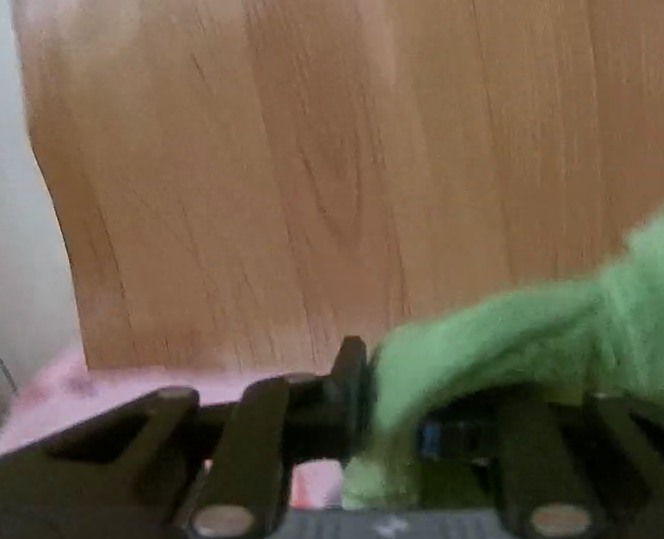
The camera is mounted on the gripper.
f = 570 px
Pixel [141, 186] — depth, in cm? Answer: 55.9 centimetres.
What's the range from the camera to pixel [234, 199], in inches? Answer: 21.5 inches.
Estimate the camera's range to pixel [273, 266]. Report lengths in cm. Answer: 55.8 centimetres.
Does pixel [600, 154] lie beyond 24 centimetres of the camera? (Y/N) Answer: Y.
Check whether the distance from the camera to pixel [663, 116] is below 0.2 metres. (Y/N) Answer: N.
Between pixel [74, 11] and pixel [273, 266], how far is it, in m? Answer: 0.342 metres.
